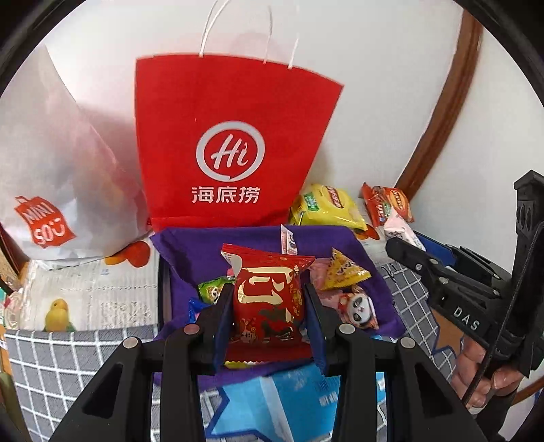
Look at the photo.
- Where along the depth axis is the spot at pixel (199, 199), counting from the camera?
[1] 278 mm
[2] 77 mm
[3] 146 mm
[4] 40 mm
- 1
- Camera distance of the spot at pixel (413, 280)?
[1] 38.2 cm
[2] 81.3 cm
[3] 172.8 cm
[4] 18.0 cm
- 1
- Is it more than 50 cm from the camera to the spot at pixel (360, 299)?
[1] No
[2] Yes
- 1
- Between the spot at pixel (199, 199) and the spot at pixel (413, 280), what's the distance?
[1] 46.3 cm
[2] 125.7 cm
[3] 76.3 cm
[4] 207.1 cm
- 1
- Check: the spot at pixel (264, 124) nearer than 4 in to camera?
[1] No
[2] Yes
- 1
